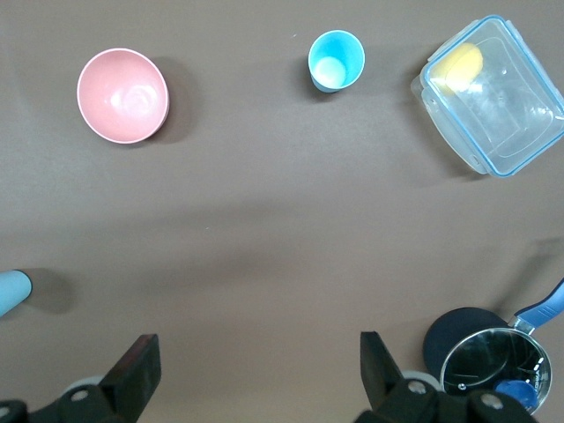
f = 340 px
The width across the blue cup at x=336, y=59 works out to 3.2 inches.
